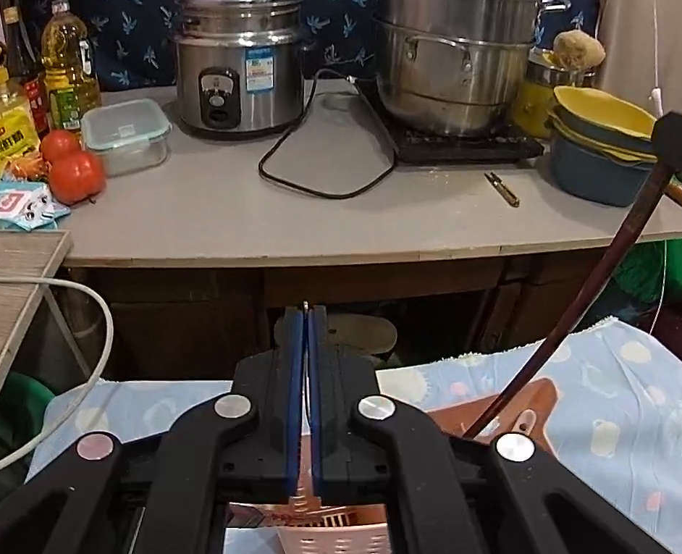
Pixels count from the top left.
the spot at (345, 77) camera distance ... 101.9cm
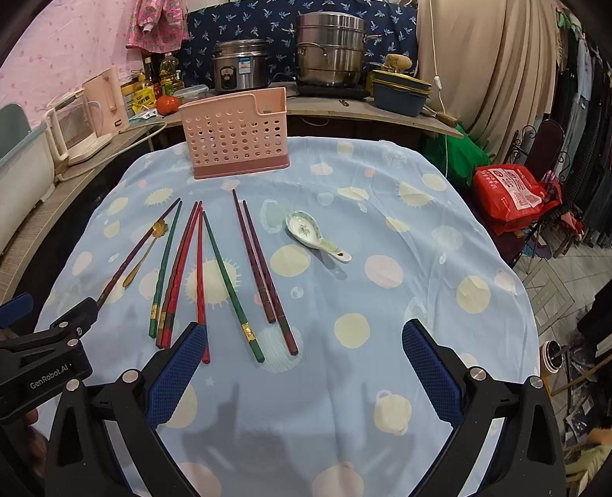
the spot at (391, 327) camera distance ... 21.7cm
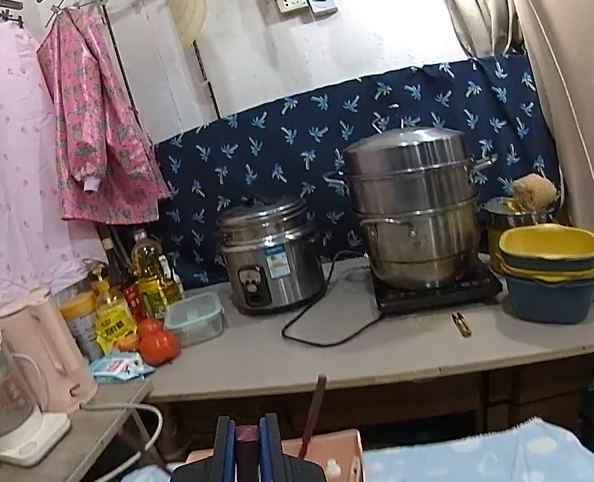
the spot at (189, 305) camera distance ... 104.4cm
